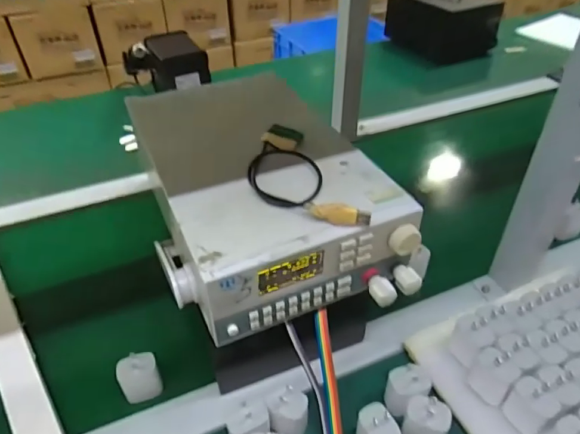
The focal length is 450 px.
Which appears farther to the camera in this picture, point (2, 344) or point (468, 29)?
point (468, 29)

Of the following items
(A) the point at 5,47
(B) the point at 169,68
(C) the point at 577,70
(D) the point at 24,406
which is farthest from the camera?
(A) the point at 5,47

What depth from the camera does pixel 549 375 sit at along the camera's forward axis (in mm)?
444

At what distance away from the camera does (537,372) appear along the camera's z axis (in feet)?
1.501

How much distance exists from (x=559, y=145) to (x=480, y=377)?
0.834 feet

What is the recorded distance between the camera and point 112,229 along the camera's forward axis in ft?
2.748

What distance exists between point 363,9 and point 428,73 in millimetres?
574

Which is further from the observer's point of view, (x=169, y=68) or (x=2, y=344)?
(x=169, y=68)

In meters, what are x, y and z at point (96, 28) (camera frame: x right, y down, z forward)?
(-0.821, -0.800, 1.928)

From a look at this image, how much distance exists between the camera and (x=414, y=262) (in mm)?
620

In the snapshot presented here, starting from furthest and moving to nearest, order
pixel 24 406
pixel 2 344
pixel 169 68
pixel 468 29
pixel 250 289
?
pixel 468 29 → pixel 169 68 → pixel 2 344 → pixel 24 406 → pixel 250 289

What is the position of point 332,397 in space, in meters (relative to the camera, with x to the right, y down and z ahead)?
(0.042, 0.178, 0.448)

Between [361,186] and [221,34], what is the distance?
1.967m

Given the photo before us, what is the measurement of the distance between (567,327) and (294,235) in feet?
1.046

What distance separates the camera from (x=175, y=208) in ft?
1.400

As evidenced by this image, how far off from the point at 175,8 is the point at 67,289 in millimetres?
1725

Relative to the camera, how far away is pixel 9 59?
6.151 feet

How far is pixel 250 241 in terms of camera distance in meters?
0.394

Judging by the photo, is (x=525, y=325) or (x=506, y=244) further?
(x=506, y=244)

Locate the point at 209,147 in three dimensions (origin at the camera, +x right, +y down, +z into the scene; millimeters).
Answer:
(-94, -81, 531)

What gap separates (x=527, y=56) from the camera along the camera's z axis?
1.149 m

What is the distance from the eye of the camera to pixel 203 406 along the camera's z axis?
0.492 meters

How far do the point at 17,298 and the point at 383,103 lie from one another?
3.372 feet
